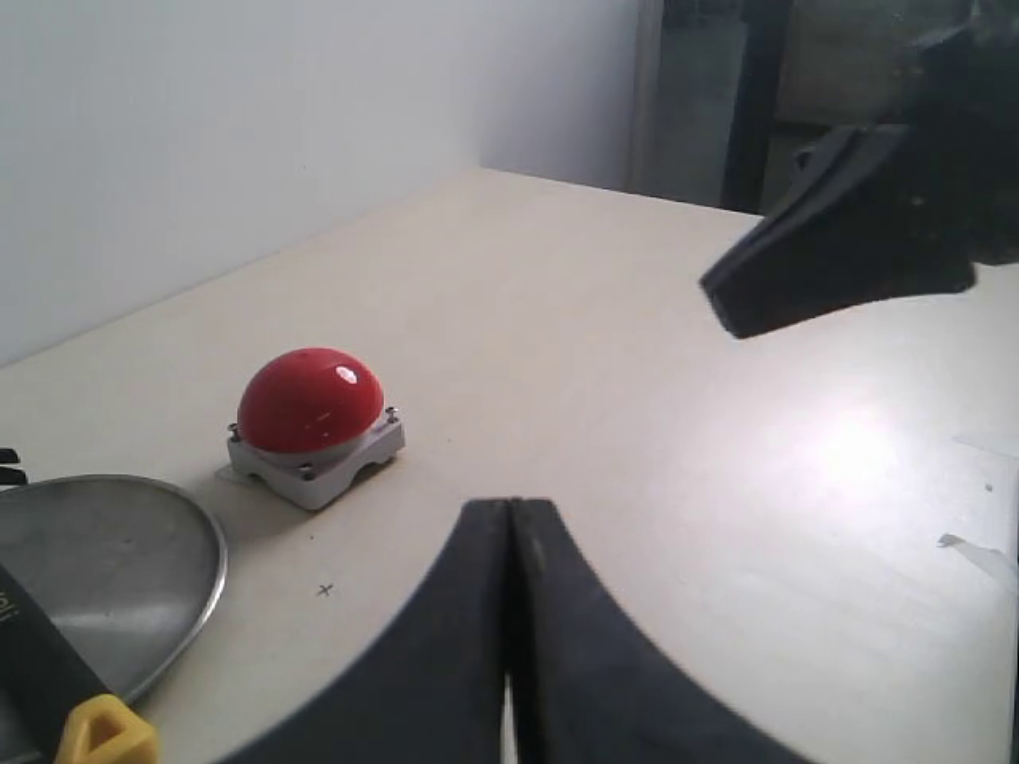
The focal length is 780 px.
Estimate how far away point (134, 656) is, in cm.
38.0
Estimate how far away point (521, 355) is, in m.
0.65
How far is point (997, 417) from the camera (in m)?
0.57
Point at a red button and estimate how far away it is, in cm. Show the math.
Position in the image: (312, 398)
Edges: (241, 401), (382, 401)
Apparent span = 382 − 241 = 141 px
Actual span ≈ 8.8 cm
Distance from the camera = focal length × actual span ÷ apparent span = 780 × 8.8 ÷ 141 = 48.7 cm
